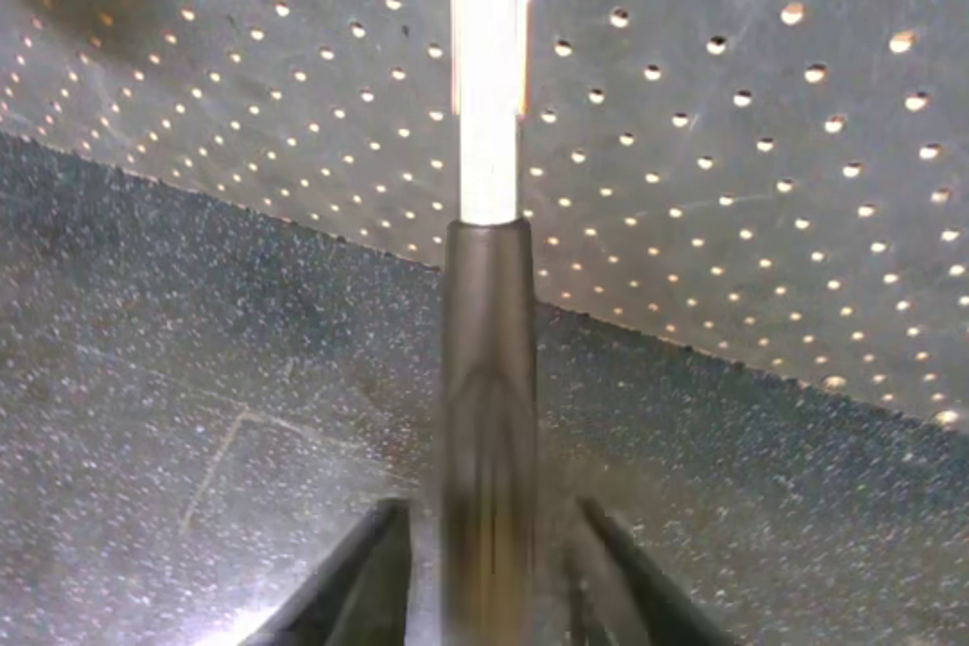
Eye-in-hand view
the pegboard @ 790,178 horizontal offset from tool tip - Right by 91 mm.
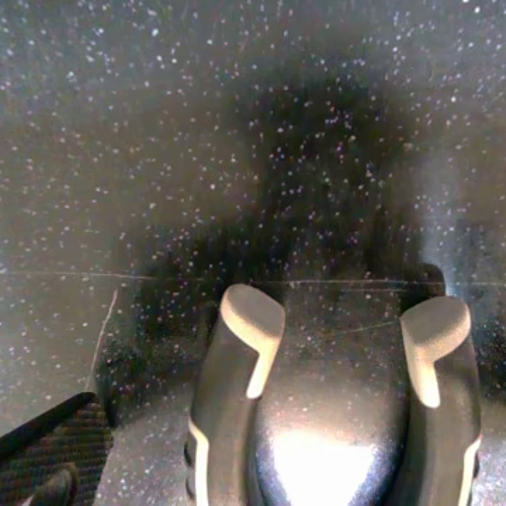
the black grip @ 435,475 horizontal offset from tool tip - Right by 23 mm.
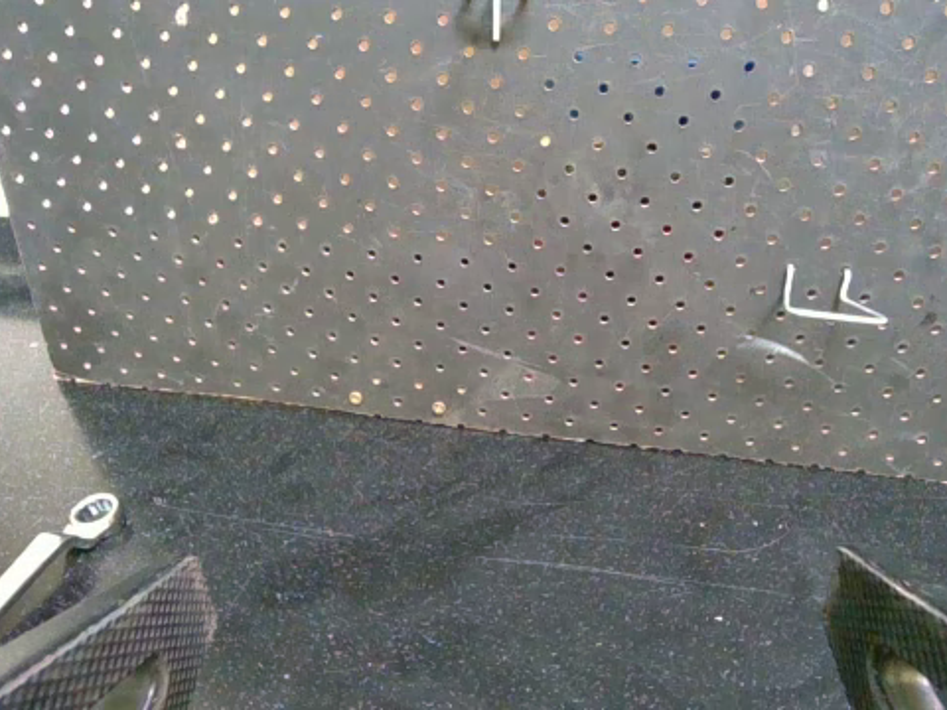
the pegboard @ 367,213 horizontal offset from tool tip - Left by 88 mm.
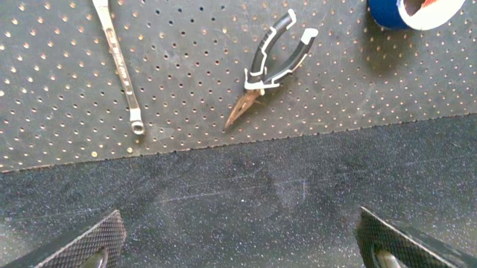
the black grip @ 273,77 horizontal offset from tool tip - Right by 35 mm.
